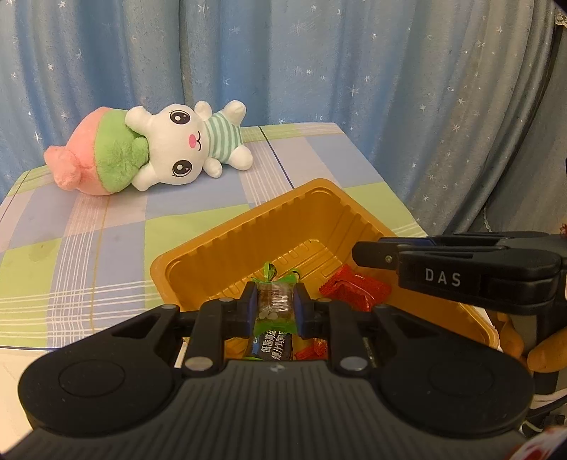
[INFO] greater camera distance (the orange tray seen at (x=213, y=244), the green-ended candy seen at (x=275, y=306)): The orange tray.
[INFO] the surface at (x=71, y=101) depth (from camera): 41.7 centimetres.
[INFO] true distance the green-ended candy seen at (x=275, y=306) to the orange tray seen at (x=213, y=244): 11.9 centimetres.
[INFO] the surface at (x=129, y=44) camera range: 34.0 centimetres.
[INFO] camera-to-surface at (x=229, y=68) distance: 52.3 centimetres.
